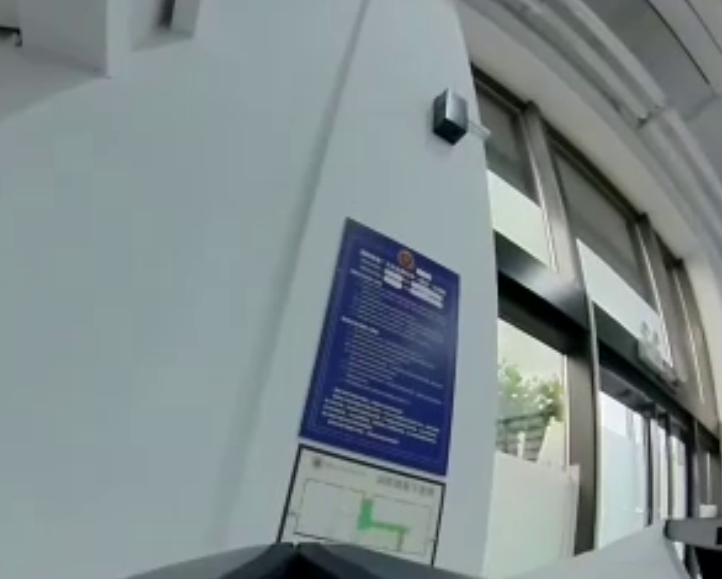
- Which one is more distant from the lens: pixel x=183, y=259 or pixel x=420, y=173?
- The farther one is pixel x=420, y=173.
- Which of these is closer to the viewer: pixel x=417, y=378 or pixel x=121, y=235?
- The nearer one is pixel x=121, y=235.
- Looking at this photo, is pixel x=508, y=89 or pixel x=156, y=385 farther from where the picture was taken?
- Pixel x=508, y=89, it's more distant.
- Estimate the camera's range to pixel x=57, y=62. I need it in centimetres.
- Pixel x=57, y=62 sits about 62.7 centimetres away.
